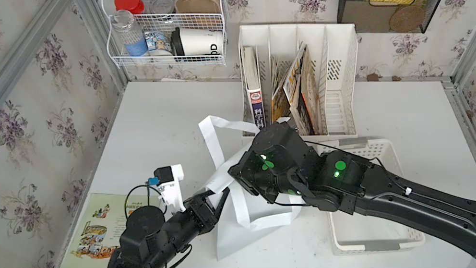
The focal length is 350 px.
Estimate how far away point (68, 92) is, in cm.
95.9
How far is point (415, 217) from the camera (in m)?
0.46
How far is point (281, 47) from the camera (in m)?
1.03
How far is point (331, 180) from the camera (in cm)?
49.3
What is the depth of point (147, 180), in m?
0.64
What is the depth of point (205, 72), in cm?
123.7
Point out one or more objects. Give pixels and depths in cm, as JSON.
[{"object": "white black cup", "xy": [184, 42], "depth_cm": 93.8}, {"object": "colourful history book in organizer", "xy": [308, 109], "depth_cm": 94.6}, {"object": "brown woven round coaster", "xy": [403, 18], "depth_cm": 98.7}, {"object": "green children's history book", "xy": [88, 250], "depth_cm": 85.4}, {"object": "clear plastic bottle", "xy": [129, 37], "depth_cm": 92.8}]
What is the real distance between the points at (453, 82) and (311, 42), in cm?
58.6
